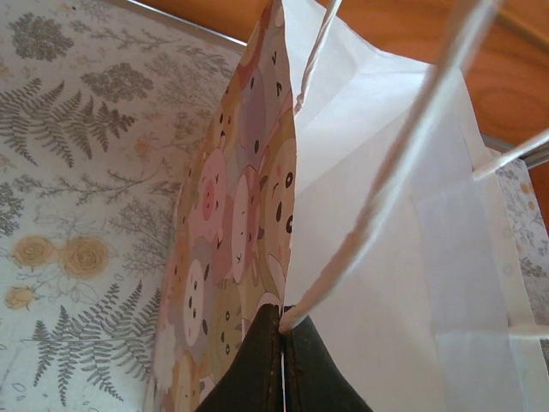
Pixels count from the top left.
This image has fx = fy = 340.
Tell me the distance from the camera to the spot at pixel <79, 148>.
Roughly 34.0 cm from the viewpoint.
Can you tell if the spot at pixel <25, 269> is more than 10 cm away from the camera?
Yes.
Measured from the camera, is the spot at pixel <118, 142> farther than the spot at pixel <12, 228>?
Yes.
At what distance from the camera does the spot at pixel <136, 50> appear?
I'd estimate 40.9 cm.
How far are the spot at pixel <12, 228> and the spot at pixel <79, 148> from each other?
My estimate is 9.8 cm.
What is the depth value of the spot at pixel <153, 171>?
I'd estimate 36.6 cm.
